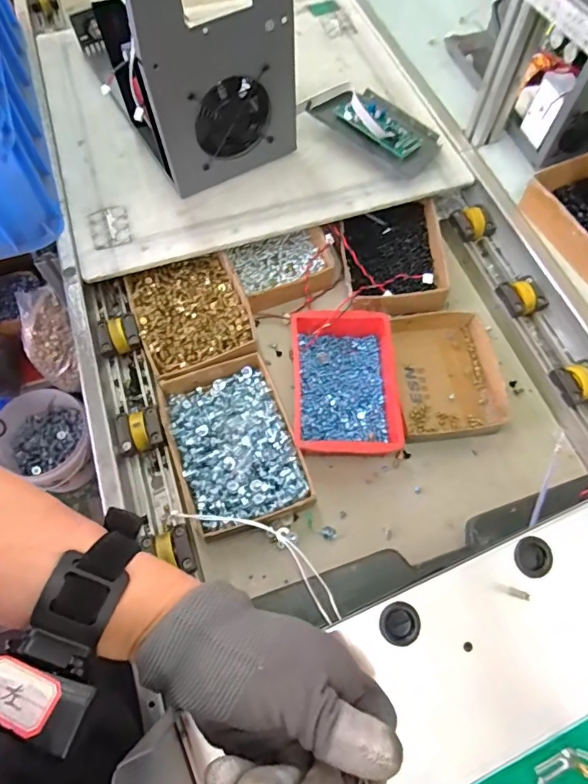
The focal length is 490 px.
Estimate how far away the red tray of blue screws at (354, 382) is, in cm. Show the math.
Opposite edges: (347, 311), (347, 455)
Real span ≈ 19.5 cm
Apparent span = 455 - 311 = 144 px
Depth = focal length · real span / apparent span = 490 · 19.5 / 144 = 66.4 cm
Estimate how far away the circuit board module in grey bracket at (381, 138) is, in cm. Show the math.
Opposite edges: (321, 92), (426, 167)
Real span ≈ 20.5 cm
Apparent span = √((426 - 321)² + (167 - 92)²) = 129 px
Depth = focal length · real span / apparent span = 490 · 20.5 / 129 = 77.9 cm
